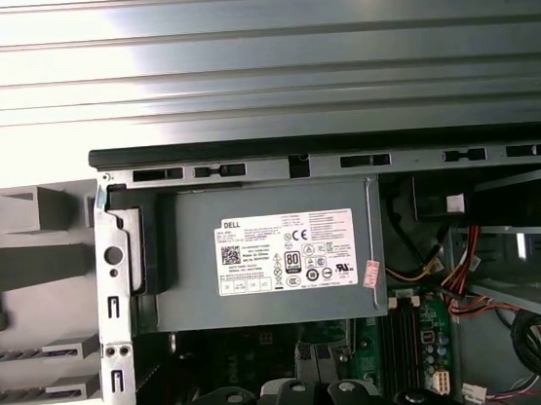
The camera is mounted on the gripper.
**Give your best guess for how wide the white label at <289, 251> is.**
~4.3 centimeters

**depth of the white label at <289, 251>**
~21.5 centimeters

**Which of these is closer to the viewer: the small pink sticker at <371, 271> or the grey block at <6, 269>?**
The small pink sticker

